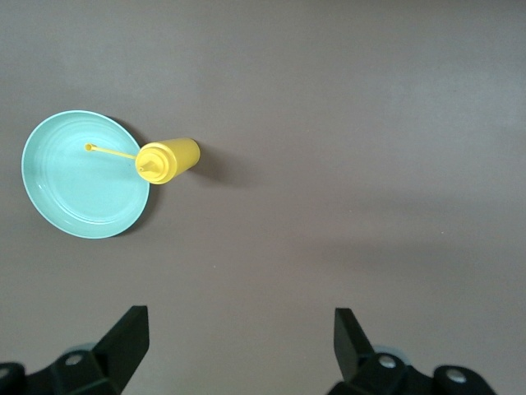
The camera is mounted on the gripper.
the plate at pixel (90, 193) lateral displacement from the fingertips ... 26.4 centimeters to the left
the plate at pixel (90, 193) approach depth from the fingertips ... 35.0 centimeters
